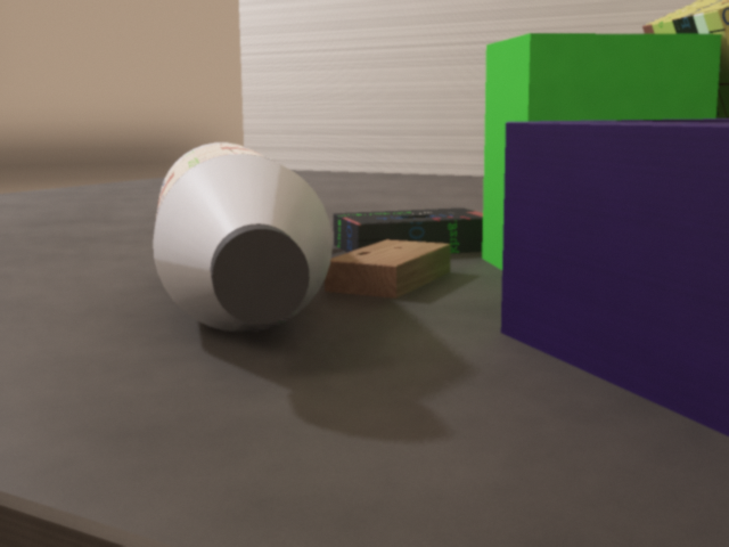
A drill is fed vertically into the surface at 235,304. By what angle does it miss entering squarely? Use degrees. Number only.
90
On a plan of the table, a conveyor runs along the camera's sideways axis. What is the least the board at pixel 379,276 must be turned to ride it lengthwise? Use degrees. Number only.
64
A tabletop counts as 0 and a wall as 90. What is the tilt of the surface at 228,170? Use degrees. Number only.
28
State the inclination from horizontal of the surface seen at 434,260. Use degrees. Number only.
90
